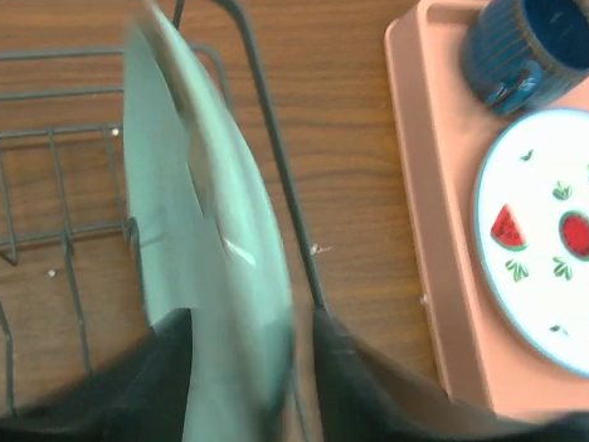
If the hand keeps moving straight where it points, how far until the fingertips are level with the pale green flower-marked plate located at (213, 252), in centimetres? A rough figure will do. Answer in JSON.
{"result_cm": 1}

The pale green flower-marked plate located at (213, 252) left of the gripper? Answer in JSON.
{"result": true}

